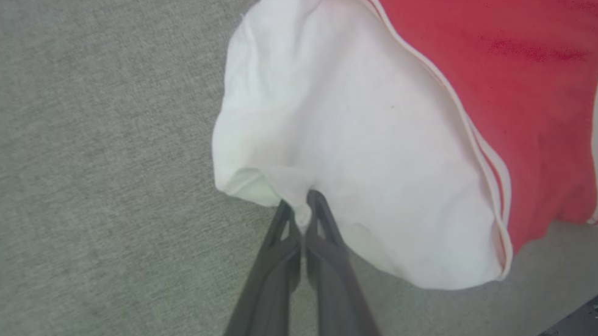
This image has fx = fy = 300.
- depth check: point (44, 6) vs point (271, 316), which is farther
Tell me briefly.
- Farther: point (44, 6)
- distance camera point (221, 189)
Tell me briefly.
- About 12.3cm from the camera.
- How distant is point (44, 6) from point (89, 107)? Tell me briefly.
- Somewhere around 5.5cm.
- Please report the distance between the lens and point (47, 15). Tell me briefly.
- It's 13.8cm away.
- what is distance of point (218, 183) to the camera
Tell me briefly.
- Approximately 12.2cm.
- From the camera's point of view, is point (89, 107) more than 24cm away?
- No.
